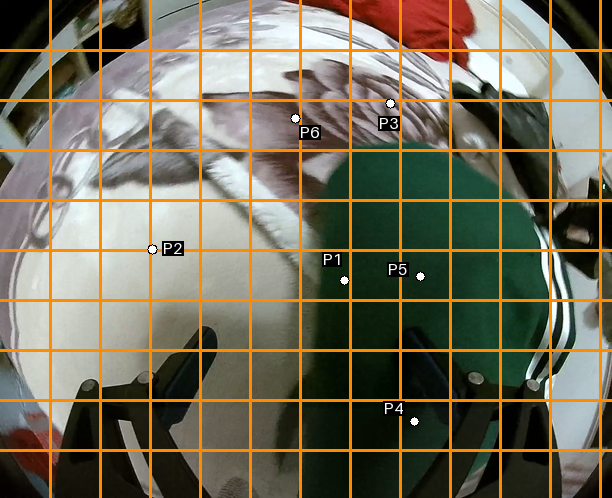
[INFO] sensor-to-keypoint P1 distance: 0.127 metres
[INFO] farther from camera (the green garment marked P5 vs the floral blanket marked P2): the floral blanket
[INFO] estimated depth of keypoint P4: 0.096 metres
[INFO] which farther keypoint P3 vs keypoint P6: keypoint P3
